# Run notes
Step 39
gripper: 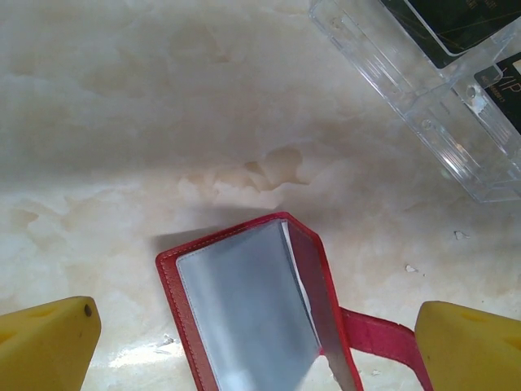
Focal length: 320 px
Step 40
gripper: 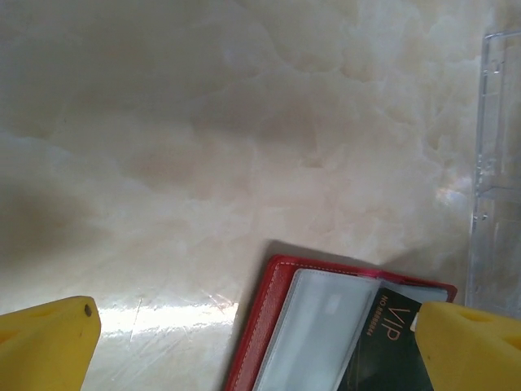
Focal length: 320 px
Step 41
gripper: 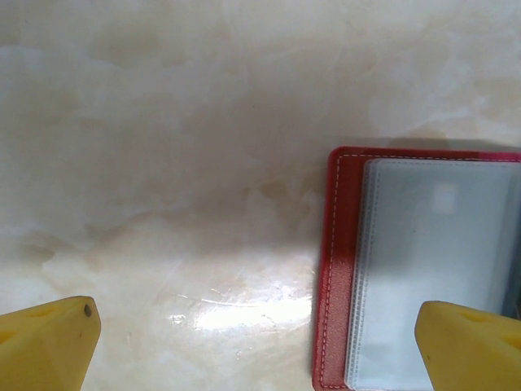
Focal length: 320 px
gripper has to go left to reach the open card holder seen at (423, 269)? no
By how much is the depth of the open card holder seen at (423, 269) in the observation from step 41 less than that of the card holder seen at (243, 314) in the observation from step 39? 7.2 centimetres
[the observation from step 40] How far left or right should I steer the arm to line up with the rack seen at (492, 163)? right by 16.3 centimetres
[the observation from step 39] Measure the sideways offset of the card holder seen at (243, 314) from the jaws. left by 0.8 centimetres
